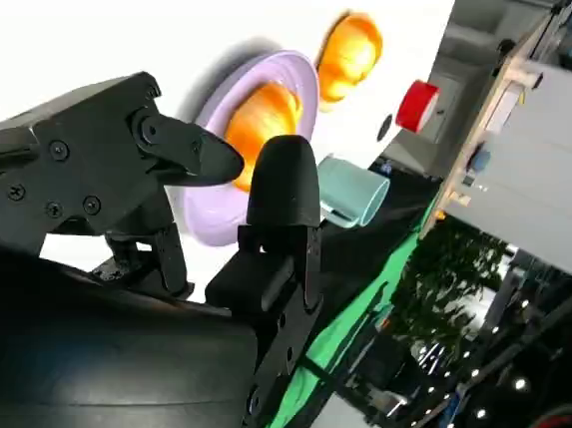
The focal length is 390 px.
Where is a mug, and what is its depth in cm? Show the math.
Location: (353, 192)
Endpoints: (334, 223), (357, 167)
Size in pixels = √((357 − 334)² + (223 − 167)²) = 61 px
Actual size ≈ 9.2 cm
Depth = focal length × actual size / size in pixels = 390 × 9.2 / 61 = 58.8 cm
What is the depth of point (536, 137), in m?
2.04
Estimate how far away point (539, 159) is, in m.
2.09
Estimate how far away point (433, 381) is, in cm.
480.5
